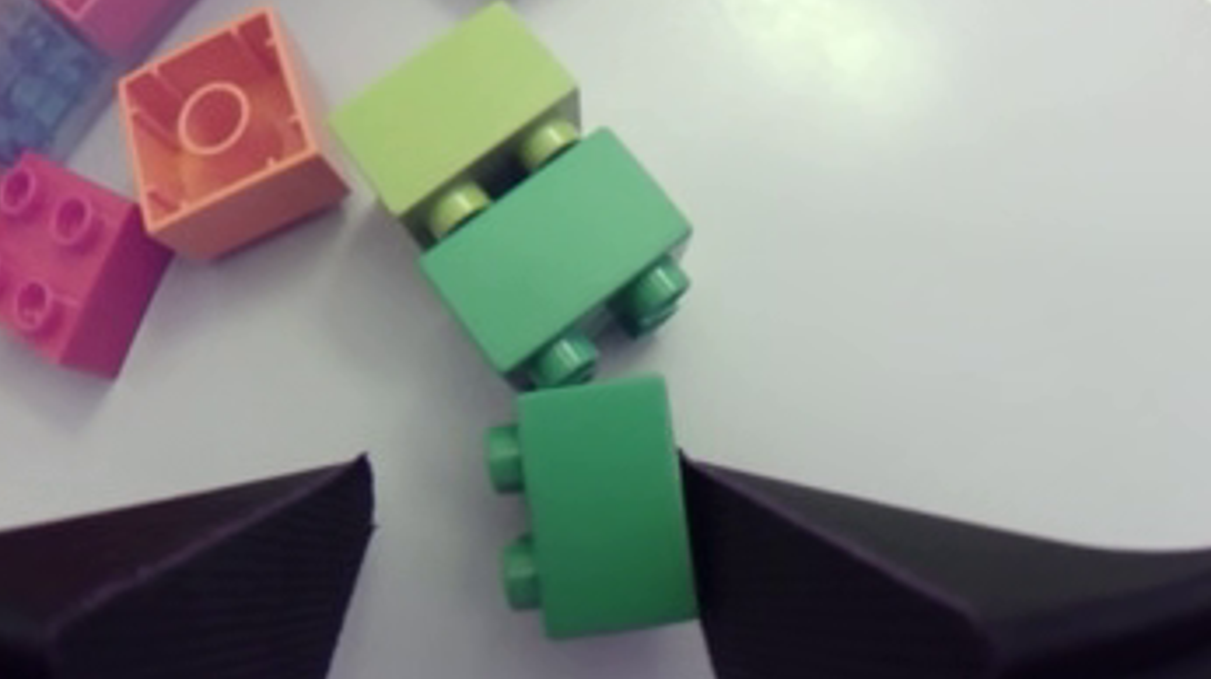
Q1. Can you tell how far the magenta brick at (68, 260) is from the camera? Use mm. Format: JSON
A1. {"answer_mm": 124}

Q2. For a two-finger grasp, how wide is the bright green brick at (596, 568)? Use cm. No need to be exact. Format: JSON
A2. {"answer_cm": 2}

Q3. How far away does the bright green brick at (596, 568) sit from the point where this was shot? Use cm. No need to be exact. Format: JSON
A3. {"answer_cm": 9}

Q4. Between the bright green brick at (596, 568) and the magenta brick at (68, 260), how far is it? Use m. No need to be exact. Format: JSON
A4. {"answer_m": 0.10}

